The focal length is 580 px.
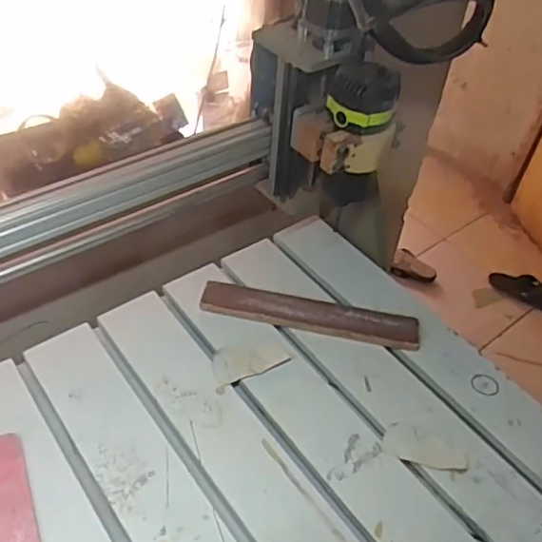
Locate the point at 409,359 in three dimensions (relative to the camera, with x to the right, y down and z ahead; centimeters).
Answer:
(18.7, 12.0, 78.3)

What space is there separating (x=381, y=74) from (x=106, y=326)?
0.473 m

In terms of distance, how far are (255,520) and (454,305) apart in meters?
1.441

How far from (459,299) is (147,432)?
1.454 meters

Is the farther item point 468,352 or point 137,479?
point 468,352

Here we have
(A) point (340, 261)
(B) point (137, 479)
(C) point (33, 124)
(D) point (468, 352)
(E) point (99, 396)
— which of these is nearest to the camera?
(B) point (137, 479)

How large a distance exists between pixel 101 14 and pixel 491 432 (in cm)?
258.2

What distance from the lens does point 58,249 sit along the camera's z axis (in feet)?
2.288

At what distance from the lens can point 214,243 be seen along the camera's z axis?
3.494 feet

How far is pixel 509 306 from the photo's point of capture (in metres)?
1.882

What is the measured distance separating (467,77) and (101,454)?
196.0 cm

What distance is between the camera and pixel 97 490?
631 mm

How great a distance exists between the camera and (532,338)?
180.5 cm

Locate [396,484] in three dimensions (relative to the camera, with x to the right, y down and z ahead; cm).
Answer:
(14.3, 24.2, 65.8)

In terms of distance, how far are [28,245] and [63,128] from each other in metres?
0.421

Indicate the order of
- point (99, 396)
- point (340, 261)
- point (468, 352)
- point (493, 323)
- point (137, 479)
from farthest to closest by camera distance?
point (493, 323) > point (340, 261) > point (468, 352) > point (99, 396) > point (137, 479)

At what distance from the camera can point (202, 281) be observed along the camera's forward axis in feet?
2.743

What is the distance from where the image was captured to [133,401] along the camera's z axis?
710mm

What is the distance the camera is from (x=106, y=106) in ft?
3.352

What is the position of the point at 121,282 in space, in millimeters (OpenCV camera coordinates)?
(-260, 21, 1006)

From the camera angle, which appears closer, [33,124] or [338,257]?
[338,257]

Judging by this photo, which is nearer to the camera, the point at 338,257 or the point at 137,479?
the point at 137,479

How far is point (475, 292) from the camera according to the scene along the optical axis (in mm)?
1909
